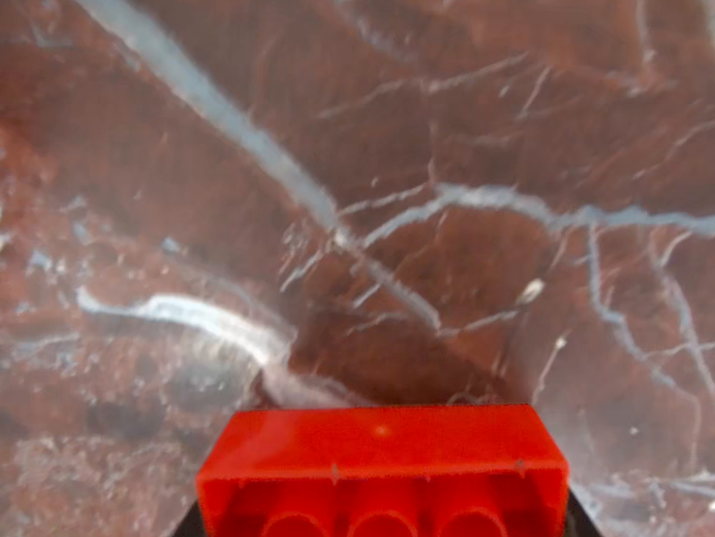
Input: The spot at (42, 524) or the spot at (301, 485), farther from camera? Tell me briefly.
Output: It would be the spot at (42, 524).
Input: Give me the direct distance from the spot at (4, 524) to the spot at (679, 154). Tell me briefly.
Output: Approximately 17.2 cm.
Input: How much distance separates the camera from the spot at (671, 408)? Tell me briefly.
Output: The spot at (671, 408) sits about 9.1 cm away.
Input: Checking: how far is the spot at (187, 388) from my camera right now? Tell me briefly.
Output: Depth: 9.8 cm.
